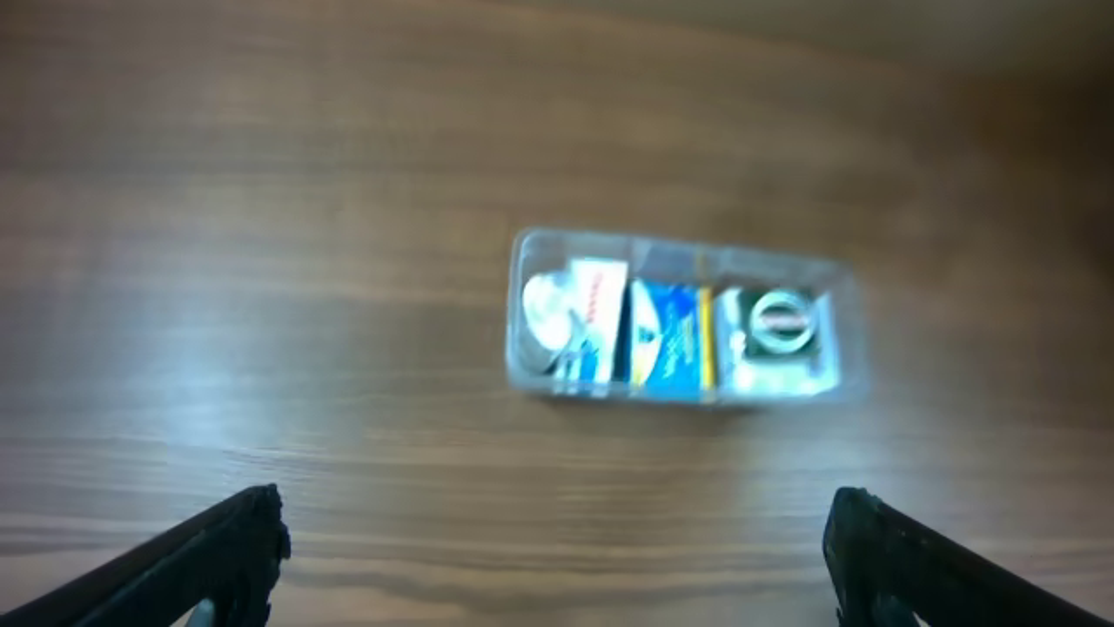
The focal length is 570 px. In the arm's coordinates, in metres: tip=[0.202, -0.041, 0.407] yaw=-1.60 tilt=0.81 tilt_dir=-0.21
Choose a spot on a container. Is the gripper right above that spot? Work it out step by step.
Container: pixel (667, 262)
Going straight down, the gripper lands at: (467, 510)
Gap right in the picture: about 0.163 m
Gap up in the picture: about 0.215 m
Picture right, in the arm's axes = (cos(yaw), sin(yaw)) = (cos(-1.60), sin(-1.60)) = (-0.029, -1.000)
Picture up, in the arm's axes = (-sin(yaw), cos(yaw)) = (1.000, -0.029)
Move = gap right * picture right + gap up * picture up = 0.163 * (-0.029, -1.000) + 0.215 * (1.000, -0.029) = (0.210, -0.169) m
Target = tip + move = (0.202, -0.041) + (0.210, -0.169) = (0.412, -0.210) m
Distance to move = sqrt(0.210^2 + (-0.169)^2) = 0.270 m
Lined up (within 0.02 m)? 0.270 >= 0.02, so no
